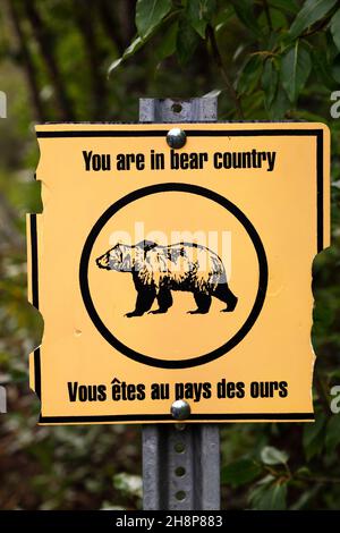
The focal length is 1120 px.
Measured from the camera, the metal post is 1.123 meters away.
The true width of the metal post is 0.072 meters.
